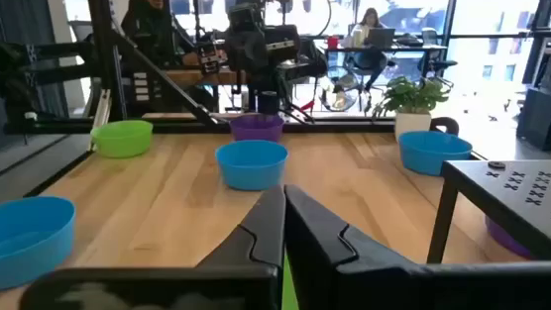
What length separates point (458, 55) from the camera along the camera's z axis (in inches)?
162.37

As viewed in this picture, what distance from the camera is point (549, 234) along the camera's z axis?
0.150 metres

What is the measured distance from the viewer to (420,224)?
0.422 meters

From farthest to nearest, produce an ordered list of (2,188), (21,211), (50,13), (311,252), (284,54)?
(50,13), (2,188), (284,54), (21,211), (311,252)

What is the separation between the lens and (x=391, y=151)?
661mm

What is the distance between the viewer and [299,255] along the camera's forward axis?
0.084 metres

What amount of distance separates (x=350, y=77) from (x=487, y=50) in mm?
1755

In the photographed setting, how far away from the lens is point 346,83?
3947 mm

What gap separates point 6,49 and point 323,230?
2.854 feet

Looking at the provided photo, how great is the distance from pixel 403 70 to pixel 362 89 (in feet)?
2.390

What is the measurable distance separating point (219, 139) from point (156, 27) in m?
1.400

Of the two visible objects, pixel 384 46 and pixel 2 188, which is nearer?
pixel 2 188

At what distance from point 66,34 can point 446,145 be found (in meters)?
3.588

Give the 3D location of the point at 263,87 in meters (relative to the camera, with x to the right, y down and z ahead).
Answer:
(-0.028, -0.151, 0.719)

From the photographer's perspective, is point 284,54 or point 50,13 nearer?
point 284,54

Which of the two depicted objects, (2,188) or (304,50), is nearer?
(304,50)

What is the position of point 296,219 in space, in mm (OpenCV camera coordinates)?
(5, 17, 85)

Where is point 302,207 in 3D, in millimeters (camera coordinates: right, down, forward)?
(7, 14, 87)

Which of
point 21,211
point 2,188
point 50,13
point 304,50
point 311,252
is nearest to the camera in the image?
point 311,252

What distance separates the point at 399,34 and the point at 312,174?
13.608 ft

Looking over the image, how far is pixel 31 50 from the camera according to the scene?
28.14 inches

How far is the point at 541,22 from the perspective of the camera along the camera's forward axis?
375.8 centimetres

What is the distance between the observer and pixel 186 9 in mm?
3956
